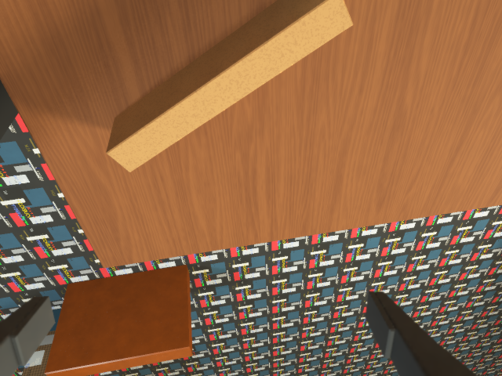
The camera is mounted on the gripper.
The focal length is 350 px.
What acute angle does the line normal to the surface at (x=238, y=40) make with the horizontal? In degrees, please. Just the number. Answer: 0
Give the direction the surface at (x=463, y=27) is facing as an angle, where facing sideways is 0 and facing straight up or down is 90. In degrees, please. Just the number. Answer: 90
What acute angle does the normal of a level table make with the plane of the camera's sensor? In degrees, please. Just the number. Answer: 48
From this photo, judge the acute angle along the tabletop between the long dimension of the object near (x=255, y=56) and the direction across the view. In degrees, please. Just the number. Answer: 32
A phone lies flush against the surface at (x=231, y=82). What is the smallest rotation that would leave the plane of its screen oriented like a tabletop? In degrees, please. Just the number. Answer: 0
